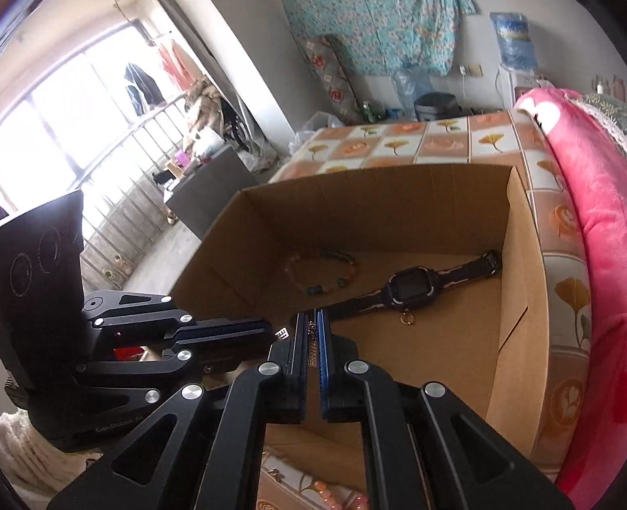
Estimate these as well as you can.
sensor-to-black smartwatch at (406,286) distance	22.6 cm
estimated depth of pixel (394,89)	138.2 cm
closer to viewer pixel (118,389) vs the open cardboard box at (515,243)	pixel (118,389)
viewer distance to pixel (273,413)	6.5 cm
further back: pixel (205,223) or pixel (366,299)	pixel (205,223)
